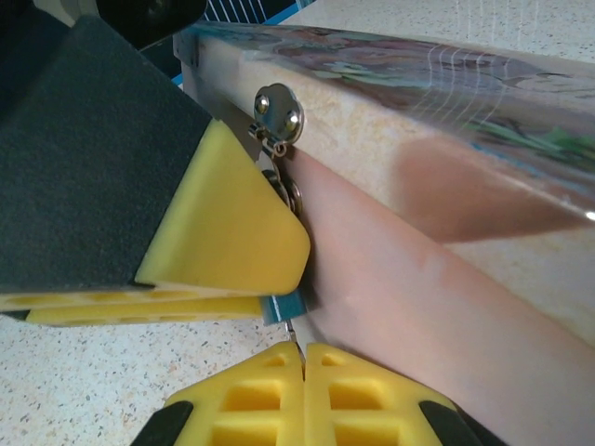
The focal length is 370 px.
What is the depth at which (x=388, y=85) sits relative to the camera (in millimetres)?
79

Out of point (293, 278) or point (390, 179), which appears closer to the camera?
point (390, 179)

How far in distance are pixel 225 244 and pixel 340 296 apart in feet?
0.11

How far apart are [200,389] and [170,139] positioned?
0.05 m

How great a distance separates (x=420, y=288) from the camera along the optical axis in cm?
6.7

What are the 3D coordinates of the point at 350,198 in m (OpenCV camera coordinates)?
(0.011, -0.006, 0.077)

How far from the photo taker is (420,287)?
66 mm

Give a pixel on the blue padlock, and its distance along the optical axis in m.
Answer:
(284, 307), 0.096 m

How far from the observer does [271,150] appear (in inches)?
3.69

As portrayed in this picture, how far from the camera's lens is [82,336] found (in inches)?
10.50

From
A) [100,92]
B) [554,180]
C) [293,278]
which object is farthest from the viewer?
[293,278]

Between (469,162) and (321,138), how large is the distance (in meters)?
0.03

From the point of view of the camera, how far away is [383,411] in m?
0.06

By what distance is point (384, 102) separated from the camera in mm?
66

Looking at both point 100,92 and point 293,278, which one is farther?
point 293,278

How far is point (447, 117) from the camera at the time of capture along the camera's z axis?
62 millimetres

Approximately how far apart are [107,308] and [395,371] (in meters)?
0.07

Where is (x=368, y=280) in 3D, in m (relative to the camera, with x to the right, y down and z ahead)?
(0.015, 0.012, 0.079)
